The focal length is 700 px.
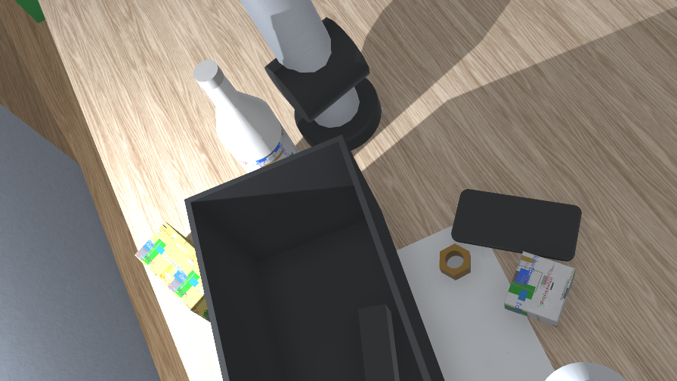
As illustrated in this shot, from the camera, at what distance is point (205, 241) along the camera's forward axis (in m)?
0.811

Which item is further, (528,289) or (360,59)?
(360,59)

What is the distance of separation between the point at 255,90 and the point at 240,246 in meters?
0.310

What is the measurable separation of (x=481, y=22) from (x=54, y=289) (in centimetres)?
103.6

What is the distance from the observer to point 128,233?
1958 mm

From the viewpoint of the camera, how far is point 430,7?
44.05 inches

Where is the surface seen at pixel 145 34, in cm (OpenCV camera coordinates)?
(-34.8, -28.2, 126.0)

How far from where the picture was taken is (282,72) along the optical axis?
916 millimetres

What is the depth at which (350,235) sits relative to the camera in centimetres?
98.2

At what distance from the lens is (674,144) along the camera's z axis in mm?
921

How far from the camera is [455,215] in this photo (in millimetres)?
949

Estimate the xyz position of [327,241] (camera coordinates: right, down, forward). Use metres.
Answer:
(-0.015, 0.072, 0.987)

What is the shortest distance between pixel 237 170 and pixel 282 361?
1.025ft

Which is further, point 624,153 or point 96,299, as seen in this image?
point 96,299

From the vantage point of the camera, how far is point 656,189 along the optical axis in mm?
902

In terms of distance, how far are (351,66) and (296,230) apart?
23.3cm

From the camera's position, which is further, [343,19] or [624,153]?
[343,19]
